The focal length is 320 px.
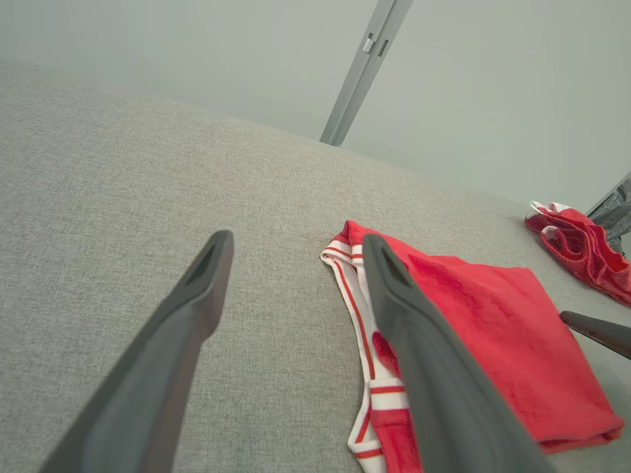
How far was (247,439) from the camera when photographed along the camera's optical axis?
0.532 feet

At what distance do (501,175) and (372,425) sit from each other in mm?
989

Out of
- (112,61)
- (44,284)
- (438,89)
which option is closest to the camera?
(44,284)

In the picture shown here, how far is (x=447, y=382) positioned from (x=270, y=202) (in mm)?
243

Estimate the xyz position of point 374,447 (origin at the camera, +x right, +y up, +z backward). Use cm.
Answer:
(3.2, -11.5, -18.0)

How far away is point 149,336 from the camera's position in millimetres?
63

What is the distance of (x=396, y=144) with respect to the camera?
0.846 meters

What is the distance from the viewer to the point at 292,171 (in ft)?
1.152

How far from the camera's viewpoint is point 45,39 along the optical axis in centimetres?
54.3

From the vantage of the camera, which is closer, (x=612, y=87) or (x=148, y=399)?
(x=148, y=399)

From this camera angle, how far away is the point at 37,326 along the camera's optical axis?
149 mm

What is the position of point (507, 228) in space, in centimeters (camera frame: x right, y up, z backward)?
(26.9, 1.1, -47.4)

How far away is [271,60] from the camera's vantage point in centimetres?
65.0

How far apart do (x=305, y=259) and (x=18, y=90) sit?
0.329 metres

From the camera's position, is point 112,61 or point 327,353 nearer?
point 327,353

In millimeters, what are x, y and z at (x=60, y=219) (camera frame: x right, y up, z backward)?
(-167, 11, -193)

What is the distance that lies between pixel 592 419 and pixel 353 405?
17.2cm

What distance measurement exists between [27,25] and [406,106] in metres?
0.812

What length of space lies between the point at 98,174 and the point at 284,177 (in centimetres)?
17.2

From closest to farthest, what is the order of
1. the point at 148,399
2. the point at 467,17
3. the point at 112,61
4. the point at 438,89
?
the point at 148,399 → the point at 112,61 → the point at 467,17 → the point at 438,89

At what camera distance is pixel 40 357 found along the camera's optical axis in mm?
143

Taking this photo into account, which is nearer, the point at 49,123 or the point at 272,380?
the point at 272,380

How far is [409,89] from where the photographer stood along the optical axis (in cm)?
75.3
